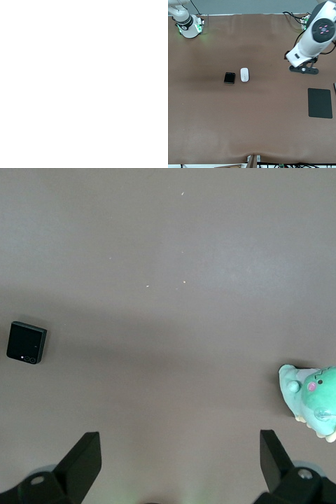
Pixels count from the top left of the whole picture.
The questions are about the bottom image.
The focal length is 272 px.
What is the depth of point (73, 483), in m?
0.117
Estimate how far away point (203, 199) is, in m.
0.562
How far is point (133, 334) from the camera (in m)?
0.612
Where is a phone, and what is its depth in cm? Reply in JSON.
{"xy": [26, 342], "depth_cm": 59.9}
